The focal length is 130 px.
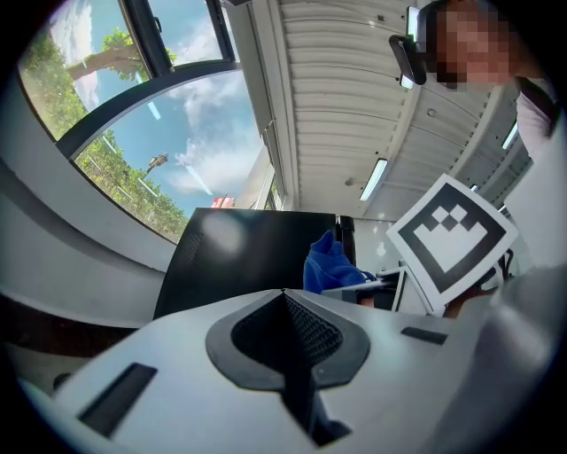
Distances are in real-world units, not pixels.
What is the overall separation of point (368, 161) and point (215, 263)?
3.237 m

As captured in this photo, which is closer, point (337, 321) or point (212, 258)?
point (337, 321)

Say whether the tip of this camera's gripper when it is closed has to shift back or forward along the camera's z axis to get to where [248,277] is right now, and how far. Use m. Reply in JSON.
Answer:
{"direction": "forward", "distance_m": 0.103}

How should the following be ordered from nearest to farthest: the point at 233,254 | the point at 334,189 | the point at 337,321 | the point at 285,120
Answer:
1. the point at 337,321
2. the point at 233,254
3. the point at 285,120
4. the point at 334,189

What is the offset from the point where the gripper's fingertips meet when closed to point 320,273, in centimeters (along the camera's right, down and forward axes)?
(4.1, 0.8, 5.2)

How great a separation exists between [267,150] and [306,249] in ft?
7.108

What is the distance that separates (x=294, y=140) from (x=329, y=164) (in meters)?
0.978

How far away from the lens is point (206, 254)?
0.802ft

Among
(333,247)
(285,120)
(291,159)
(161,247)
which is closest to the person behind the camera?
(333,247)

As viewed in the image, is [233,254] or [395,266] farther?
[395,266]

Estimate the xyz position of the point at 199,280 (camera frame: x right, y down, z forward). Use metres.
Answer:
(-0.154, 0.104, 0.220)

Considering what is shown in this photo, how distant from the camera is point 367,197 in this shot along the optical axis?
2.789m

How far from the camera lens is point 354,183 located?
116.56 inches

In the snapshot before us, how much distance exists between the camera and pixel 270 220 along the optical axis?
0.264 m

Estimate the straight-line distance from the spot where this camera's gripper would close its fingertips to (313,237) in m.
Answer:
0.137

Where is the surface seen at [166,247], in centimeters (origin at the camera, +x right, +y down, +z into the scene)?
(-35.2, 6.9, 33.7)

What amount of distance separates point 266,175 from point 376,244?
11.360 ft

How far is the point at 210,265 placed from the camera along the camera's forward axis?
0.761 feet

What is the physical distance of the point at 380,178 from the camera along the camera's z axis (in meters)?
2.360

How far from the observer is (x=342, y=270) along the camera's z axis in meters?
0.158

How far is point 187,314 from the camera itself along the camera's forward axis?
0.199 ft

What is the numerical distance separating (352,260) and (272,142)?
2.246m

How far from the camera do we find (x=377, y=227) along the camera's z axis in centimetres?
361.8

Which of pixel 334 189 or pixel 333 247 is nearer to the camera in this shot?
pixel 333 247

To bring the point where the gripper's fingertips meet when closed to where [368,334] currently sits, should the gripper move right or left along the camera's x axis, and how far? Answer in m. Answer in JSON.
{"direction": "right", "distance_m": 0.032}

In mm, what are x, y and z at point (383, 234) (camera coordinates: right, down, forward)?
(3040, 271, 3471)

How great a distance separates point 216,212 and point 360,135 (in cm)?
281.8
